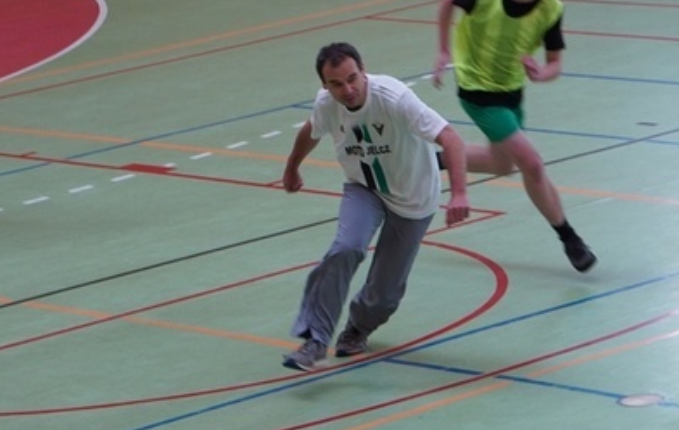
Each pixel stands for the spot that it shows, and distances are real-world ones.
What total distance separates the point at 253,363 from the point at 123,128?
17.3 feet

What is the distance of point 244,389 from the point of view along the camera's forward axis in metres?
8.77

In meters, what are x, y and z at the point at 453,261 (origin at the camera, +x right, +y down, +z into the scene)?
(0.56, 0.23, 10.35)

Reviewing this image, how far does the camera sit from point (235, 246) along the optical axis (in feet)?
36.0

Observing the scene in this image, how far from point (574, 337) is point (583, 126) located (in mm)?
4032

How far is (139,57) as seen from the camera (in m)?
16.5

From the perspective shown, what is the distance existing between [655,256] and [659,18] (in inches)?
241

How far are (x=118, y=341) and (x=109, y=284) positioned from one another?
3.35 feet

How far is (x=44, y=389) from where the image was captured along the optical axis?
9041 millimetres

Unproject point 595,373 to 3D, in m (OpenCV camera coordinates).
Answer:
(1.03, 0.64, 8.54)

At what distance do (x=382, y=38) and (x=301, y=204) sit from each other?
15.0 feet

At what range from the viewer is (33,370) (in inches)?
366

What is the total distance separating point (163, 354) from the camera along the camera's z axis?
9348 mm

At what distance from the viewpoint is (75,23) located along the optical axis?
18244 millimetres

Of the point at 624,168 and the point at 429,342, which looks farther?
the point at 624,168

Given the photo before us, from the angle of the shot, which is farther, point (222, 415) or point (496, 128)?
point (496, 128)

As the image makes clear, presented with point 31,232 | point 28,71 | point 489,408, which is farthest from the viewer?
point 28,71

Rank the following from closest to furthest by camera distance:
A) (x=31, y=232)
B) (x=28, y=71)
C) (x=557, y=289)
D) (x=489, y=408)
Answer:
(x=489, y=408), (x=557, y=289), (x=31, y=232), (x=28, y=71)

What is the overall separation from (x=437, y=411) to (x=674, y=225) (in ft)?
9.05

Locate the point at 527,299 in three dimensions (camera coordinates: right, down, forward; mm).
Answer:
(854, 384, 9637)

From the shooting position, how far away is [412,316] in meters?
9.55

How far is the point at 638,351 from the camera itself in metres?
8.76

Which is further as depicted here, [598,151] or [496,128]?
[598,151]
